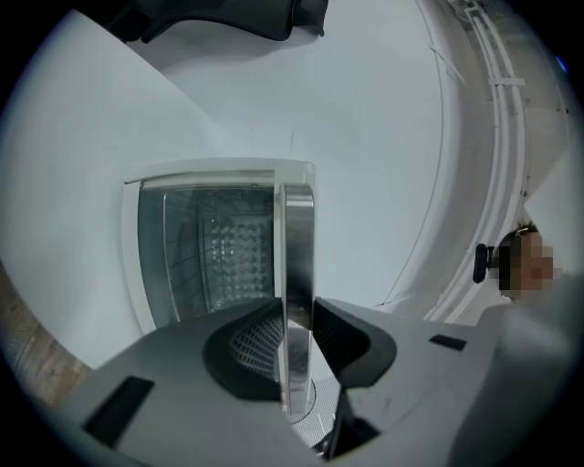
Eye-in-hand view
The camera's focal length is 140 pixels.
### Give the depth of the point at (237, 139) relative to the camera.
17.7 inches.

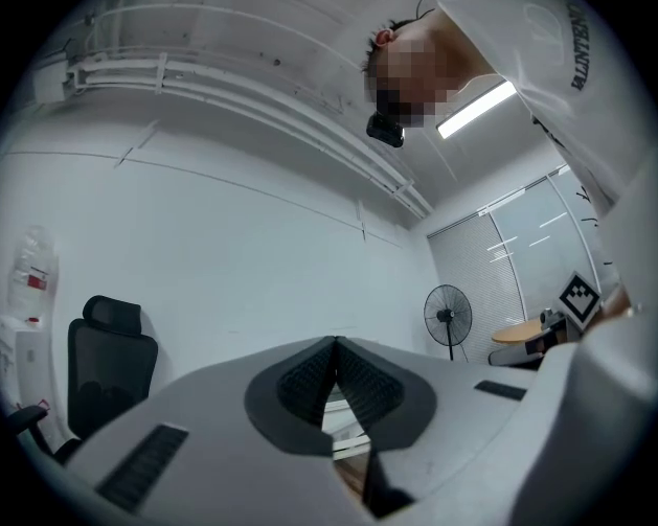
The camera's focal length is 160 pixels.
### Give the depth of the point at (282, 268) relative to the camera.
44.3 inches.

